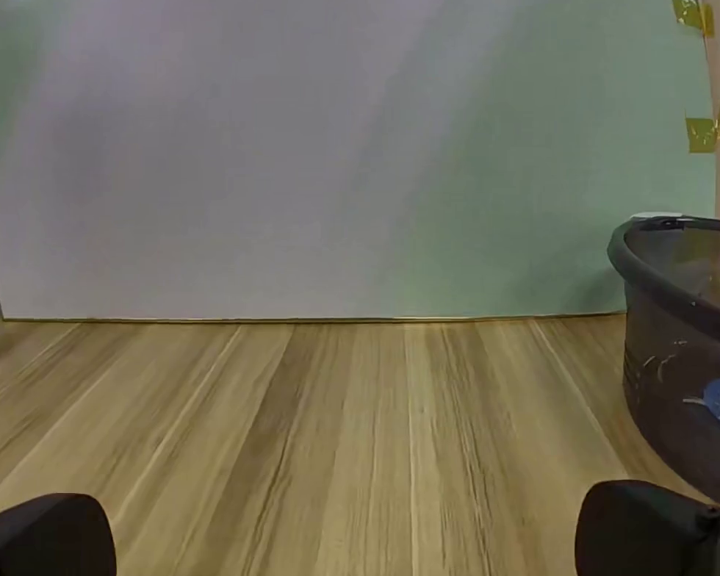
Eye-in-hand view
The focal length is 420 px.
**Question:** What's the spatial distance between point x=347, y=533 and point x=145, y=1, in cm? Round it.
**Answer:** approx. 64 centimetres

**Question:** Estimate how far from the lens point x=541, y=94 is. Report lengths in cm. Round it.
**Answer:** approx. 44 centimetres

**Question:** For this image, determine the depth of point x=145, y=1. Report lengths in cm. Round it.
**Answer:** approx. 42 centimetres

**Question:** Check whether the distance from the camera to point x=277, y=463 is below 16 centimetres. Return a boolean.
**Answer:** false

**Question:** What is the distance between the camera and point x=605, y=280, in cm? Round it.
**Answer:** approx. 50 centimetres

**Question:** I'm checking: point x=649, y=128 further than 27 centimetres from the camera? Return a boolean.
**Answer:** true

